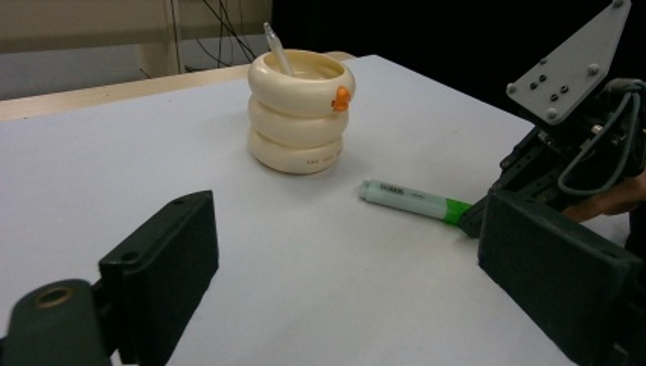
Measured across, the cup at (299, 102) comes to 9.6 cm.
